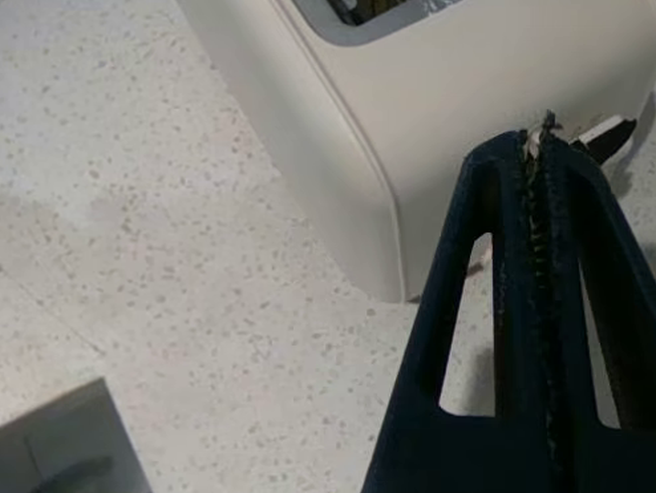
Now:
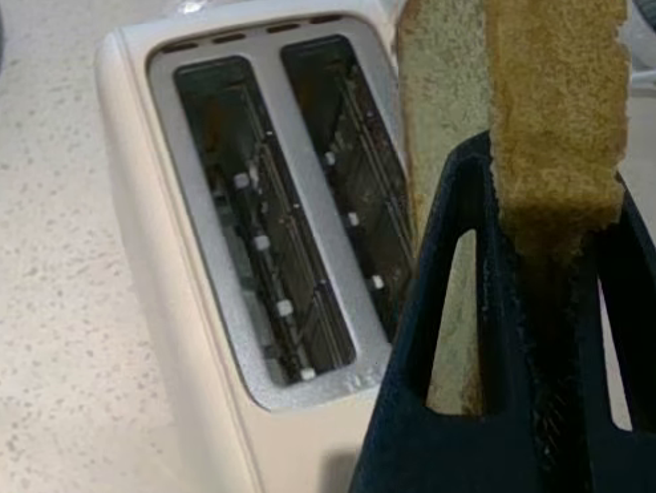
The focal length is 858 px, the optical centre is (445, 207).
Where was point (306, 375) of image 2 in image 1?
[377, 12]
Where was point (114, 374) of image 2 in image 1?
[206, 143]
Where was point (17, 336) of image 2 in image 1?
[103, 128]
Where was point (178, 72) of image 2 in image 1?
out of view
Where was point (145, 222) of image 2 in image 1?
out of view
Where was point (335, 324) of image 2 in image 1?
out of view
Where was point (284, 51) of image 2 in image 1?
out of view
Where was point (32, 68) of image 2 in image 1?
out of view
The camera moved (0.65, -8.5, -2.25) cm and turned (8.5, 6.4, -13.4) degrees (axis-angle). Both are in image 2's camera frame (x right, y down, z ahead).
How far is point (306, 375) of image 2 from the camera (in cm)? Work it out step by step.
In image 1: (377, 12)
Lens distortion: small
Corrected for the turn = (377, 12) rotated by (-8.5, -6.4, 13.4) degrees = (315, 119)
Shift in y = 119 - 375 = -256 px
Pixels from centre = 119 - 207 = -88 px
Depth = (focal length * move down - pixels from centre * move ahead) / shift = (858 * (-8.5) - (-88) * (-2.25)) / (-256) = (-7293 - 198) / (-256) = -7491 / (-256) = 29.3 cm
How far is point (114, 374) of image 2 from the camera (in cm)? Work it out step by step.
In image 1: (206, 143)
Lens distortion: small
Corrected for the turn = (206, 143) rotated by (-8.5, -6.4, 13.4) degrees = (109, 203)
Shift in y = 203 - 374 = -171 px
Pixels from centre = 203 - 207 = -4 px
Depth = (focal length * move down - pixels from centre * move ahead) / shift = (858 * (-8.5) - (-4) * (-2.25)) / (-171) = (-7293 - 9) / (-171) = -7302 / (-171) = 42.7 cm
